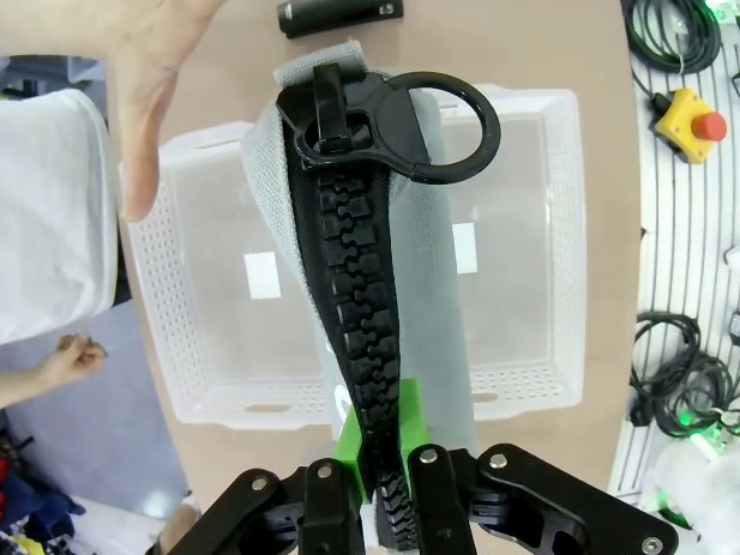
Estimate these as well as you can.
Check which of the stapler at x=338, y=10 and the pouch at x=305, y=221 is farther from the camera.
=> the stapler
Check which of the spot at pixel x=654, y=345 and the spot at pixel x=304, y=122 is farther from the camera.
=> the spot at pixel x=654, y=345
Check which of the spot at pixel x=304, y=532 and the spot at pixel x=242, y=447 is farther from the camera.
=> the spot at pixel x=242, y=447
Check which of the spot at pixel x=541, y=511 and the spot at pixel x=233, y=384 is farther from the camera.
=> the spot at pixel x=233, y=384
